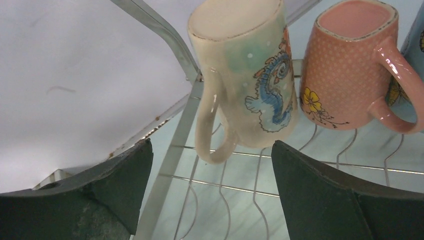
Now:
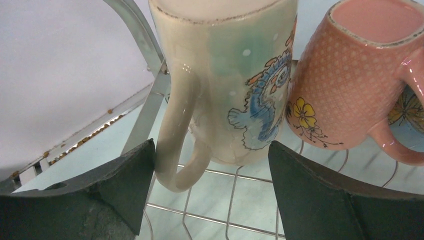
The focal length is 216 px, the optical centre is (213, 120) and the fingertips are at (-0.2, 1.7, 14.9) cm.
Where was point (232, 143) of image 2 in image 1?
[252, 126]
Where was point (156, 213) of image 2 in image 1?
[200, 189]
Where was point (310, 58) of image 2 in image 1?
[308, 55]
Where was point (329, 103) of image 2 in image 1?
[327, 88]
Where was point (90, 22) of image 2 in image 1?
[142, 48]
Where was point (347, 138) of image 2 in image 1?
[351, 117]
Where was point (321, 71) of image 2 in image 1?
[317, 64]
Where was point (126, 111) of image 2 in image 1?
[170, 116]
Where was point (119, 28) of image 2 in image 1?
[163, 50]
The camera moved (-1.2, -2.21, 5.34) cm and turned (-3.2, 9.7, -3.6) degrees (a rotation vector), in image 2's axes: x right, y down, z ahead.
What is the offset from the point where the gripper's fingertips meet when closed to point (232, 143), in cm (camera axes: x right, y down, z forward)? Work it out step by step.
In image 1: (252, 126)
Lens distortion: small
With the camera's turn undone = (252, 126) rotated by (3.2, -9.7, 3.6) degrees = (215, 115)
Parallax in y = 115 − 143 = -28 px
Pixels from centre = 115 − 120 = -5 px
Depth = (focal length × move down − pixels from centre × move ahead) / parallax = (216 × (-2.21) − (-5) × 5.34) / (-28) = (-477.36 − (-26.7)) / (-28) = -450.66 / (-28) = 16.1 cm
Right of the camera = (x − centre x) × depth / focal length = (232 − 213) × 16.1 / 216 = 1.4 cm
Down from the camera = (y − centre y) × depth / focal length = (143 − 120) × 16.1 / 216 = 1.7 cm
From the fingertips = (right, down, depth) − fingertips = (1.4, 1.7, 16.1) − (-0.2, 1.7, 14.9) = (1.6, 0.0, 1.2) cm
Between the fingers? maybe
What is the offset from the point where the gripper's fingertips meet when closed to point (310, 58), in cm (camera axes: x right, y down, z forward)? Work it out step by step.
In image 1: (308, 55)
Lens distortion: small
With the camera's turn undone = (308, 55) rotated by (3.2, -9.7, 3.6) degrees = (272, 51)
Parallax in x = 272 − 310 = -38 px
Pixels from centre = 272 − 213 = 59 px
Depth = (focal length × move right − pixels from centre × move ahead) / parallax = (216 × (-1.2) − 59 × 5.34) / (-38) = (-259.2 − 315.06) / (-38) = -574.26 / (-38) = 15.1 cm
Right of the camera = (x − centre x) × depth / focal length = (310 − 213) × 15.1 / 216 = 6.8 cm
Down from the camera = (y − centre y) × depth / focal length = (58 − 120) × 15.1 / 216 = -4.3 cm
From the fingertips = (right, down, depth) − fingertips = (6.8, -4.3, 15.1) − (-0.2, 1.7, 14.9) = (7.0, -6.0, 0.2) cm
Between the fingers? no
